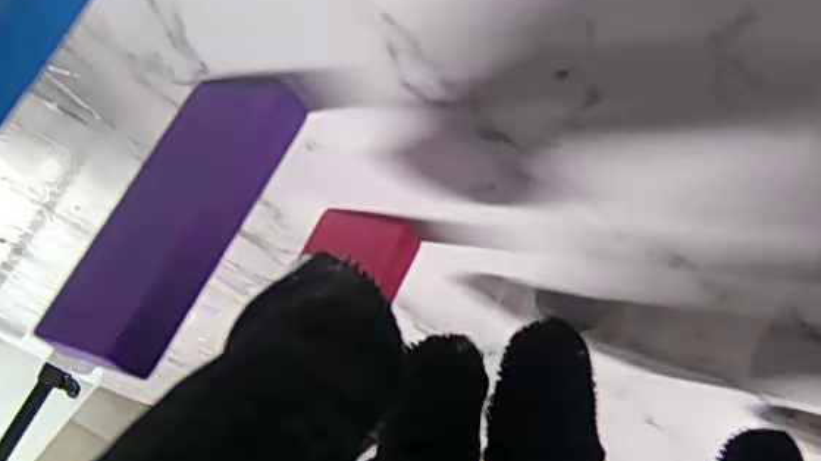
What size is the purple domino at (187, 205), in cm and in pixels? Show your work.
True span ≈ 4.3 cm
Edges: (88, 357), (270, 80)
Apparent span = √((270 - 88)² + (357 - 80)²) = 331 px
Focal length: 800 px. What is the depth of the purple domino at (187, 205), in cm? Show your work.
Depth = focal length × true span / apparent span = 800 × 4.3 / 331 = 10.4 cm
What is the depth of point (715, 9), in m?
0.07
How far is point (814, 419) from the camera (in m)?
0.14
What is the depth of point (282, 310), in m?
0.09
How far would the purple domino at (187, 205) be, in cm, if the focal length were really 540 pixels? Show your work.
Depth = focal length × true span / apparent span = 540 × 4.3 / 331 = 7.0 cm
